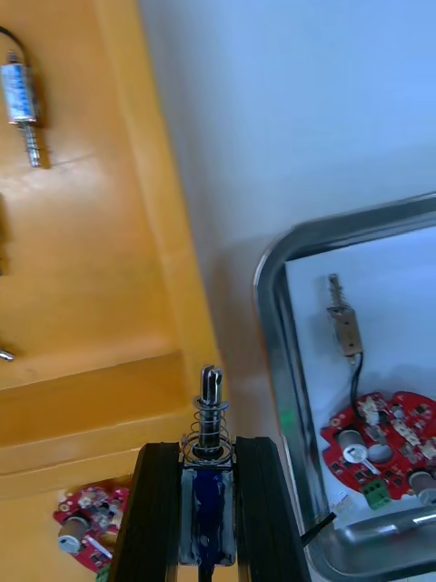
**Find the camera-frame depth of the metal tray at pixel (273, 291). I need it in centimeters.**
21.2

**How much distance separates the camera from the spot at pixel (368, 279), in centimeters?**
23.2

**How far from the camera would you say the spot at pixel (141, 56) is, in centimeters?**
14.6

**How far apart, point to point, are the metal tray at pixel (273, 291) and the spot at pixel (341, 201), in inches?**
2.9

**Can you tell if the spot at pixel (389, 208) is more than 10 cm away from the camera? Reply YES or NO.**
YES

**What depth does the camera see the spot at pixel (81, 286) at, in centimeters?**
23.0

